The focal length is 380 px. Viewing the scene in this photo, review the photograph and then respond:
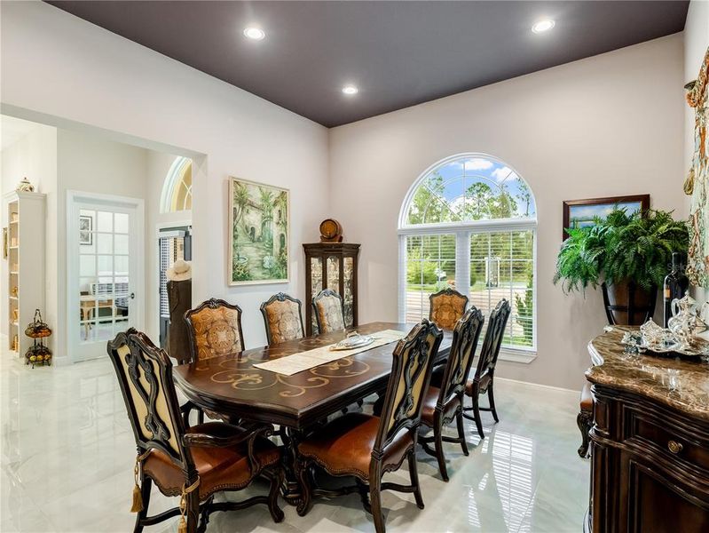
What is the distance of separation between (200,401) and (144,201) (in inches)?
210

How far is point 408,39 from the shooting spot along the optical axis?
11.5 feet

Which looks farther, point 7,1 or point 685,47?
point 685,47

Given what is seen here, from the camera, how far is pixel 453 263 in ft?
16.0

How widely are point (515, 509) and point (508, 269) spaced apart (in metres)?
2.81

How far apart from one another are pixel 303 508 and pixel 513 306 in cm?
330

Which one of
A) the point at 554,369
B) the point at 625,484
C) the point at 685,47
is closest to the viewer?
the point at 625,484

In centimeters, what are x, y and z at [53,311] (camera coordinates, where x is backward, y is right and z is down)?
(-537, -427, 64)

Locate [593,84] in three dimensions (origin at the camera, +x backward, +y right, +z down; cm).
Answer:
(-384, 242, -184)

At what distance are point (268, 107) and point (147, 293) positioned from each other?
12.1 feet

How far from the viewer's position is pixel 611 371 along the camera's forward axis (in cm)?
143

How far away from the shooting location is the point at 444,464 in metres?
2.48

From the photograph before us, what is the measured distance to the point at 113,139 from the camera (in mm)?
3557

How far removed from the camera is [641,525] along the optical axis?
4.30ft

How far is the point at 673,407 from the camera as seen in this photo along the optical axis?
3.77 ft

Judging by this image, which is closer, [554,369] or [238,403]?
[238,403]

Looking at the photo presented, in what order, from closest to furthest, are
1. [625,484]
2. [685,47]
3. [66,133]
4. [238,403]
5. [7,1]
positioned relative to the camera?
[625,484] → [238,403] → [7,1] → [685,47] → [66,133]

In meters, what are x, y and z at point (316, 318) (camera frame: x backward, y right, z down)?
(-3.96, -0.40, 0.54)

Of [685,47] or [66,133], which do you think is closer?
[685,47]

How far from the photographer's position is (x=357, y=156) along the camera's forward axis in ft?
18.4

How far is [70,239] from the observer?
5.41m

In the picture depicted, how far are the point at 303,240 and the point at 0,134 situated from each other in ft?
17.6

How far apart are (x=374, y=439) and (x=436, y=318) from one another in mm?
2323
